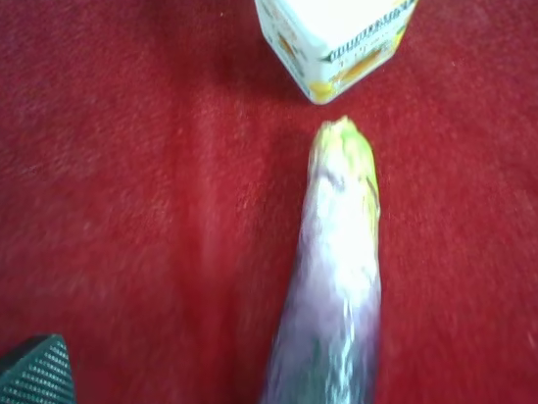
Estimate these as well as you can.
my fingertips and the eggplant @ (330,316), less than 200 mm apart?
yes
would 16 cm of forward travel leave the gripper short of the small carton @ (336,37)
no
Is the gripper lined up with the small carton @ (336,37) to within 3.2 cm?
no
